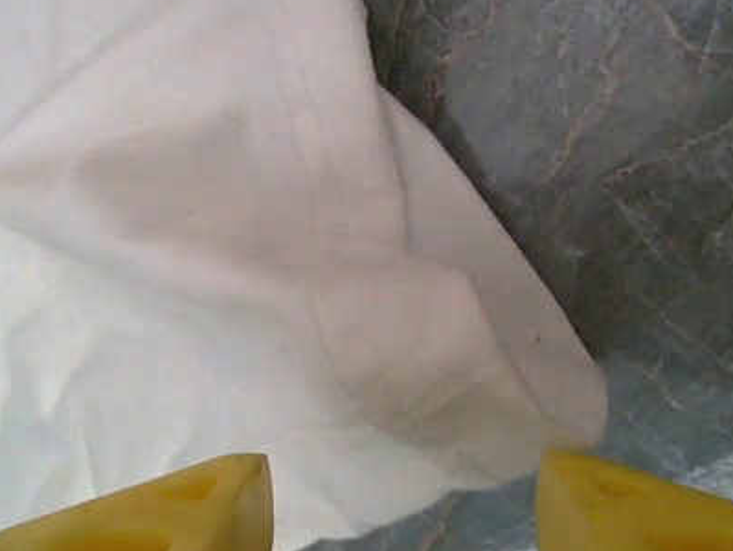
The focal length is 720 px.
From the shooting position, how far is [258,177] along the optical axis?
14.1cm

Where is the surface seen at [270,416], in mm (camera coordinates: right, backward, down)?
(-19, -148, 28)

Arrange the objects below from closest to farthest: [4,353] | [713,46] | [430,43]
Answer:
1. [713,46]
2. [430,43]
3. [4,353]

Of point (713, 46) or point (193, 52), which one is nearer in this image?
point (713, 46)

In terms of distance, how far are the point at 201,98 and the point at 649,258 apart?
9.0 centimetres

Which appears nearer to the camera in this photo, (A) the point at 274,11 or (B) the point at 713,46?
(B) the point at 713,46

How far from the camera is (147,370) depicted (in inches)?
6.64

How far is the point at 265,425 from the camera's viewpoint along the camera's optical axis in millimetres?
150

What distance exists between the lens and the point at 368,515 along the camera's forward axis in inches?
5.48

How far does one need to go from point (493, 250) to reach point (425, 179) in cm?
1.8

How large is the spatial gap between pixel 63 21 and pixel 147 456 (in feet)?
0.344

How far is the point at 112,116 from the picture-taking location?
0.151m

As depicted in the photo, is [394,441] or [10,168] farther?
[10,168]

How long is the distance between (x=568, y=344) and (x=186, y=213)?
0.261 feet

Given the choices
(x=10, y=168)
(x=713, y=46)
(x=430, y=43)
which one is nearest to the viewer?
(x=713, y=46)

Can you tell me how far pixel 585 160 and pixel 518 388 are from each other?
0.041 m

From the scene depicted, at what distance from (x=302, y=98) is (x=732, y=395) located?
93mm

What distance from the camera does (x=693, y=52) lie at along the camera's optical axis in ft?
0.358

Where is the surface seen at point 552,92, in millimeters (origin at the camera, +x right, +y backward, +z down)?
(32, -121, -32)

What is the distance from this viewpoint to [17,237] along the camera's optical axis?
171 mm

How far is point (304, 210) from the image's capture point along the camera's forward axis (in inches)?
5.45

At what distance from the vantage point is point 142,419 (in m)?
0.174

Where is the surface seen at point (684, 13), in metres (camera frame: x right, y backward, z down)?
(0.050, -0.108, -0.041)
